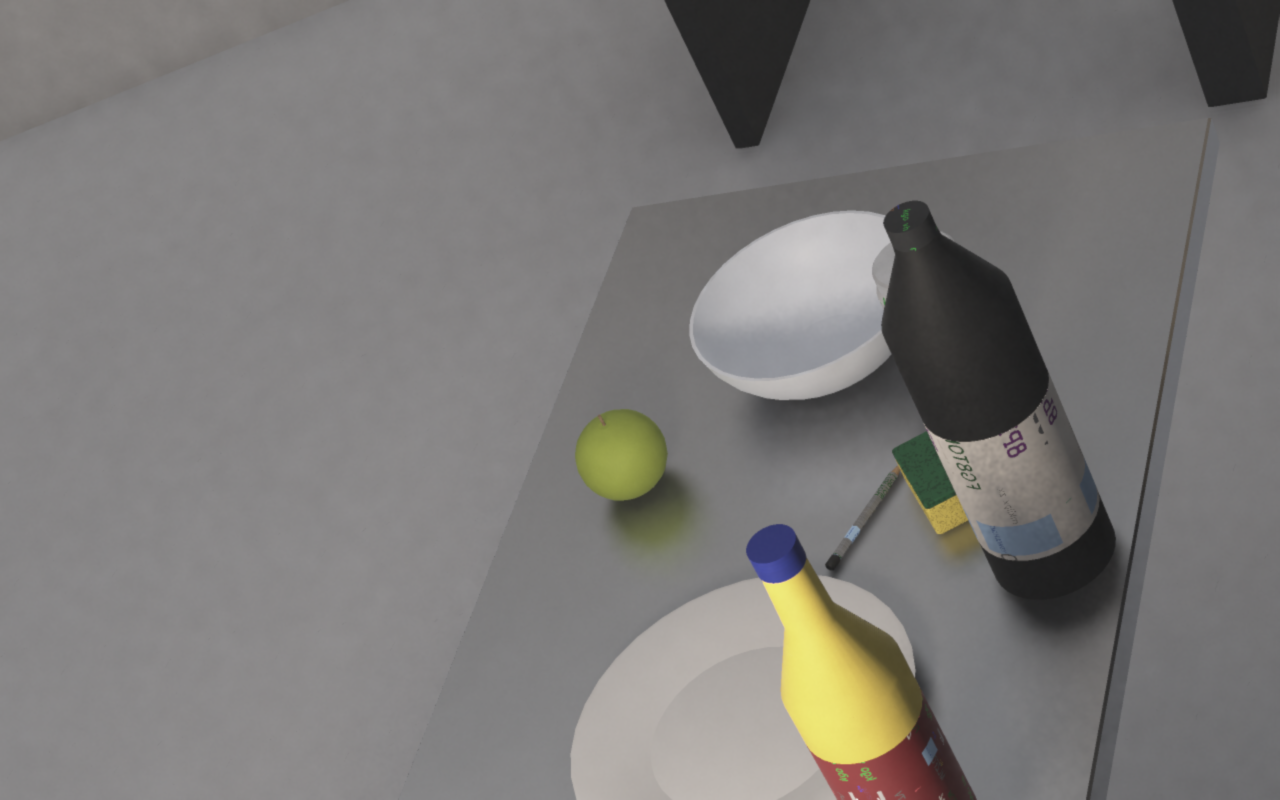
<question>Depth comparison between the point at column 102, row 678 and the plate at column 707, row 705: which is farther?</question>
<answer>the point at column 102, row 678</answer>
<question>Camera-to-bottle at column 851, row 688 range?</question>
<answer>5.0 feet</answer>
<question>Which one's nearer, the point at column 1006, row 352 or the point at column 862, row 381?</question>
<answer>the point at column 1006, row 352</answer>
<question>Relative to the camera, is the pencil at column 862, row 519 nearer than the point at column 170, row 568?</question>
<answer>yes</answer>
<question>Length of the straight line joining the pencil at column 862, row 519 and the plate at column 707, row 705?</question>
<answer>0.6 feet</answer>
